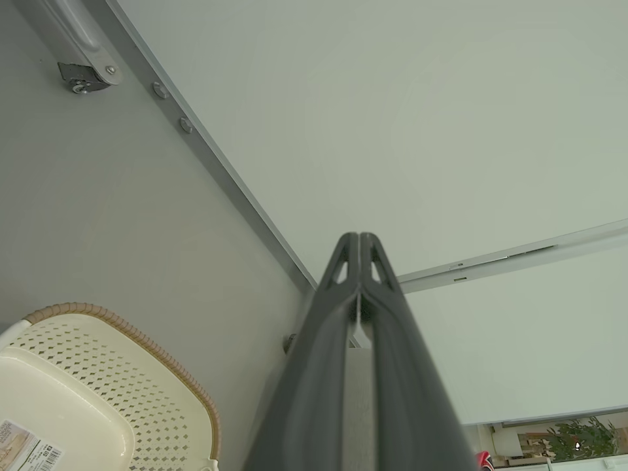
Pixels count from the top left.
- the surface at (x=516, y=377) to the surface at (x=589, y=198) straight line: 72.5 cm
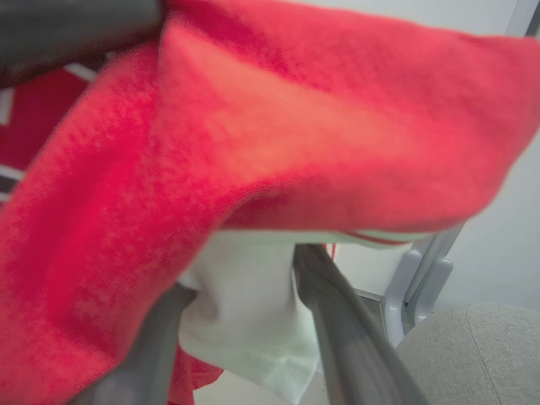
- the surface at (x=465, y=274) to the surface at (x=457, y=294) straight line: 5.5 cm
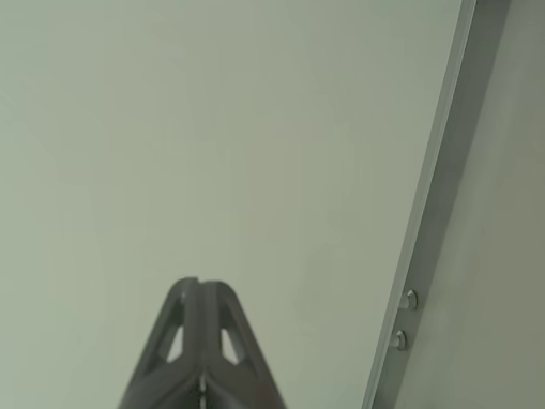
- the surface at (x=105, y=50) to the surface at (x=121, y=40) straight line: 2.3 cm
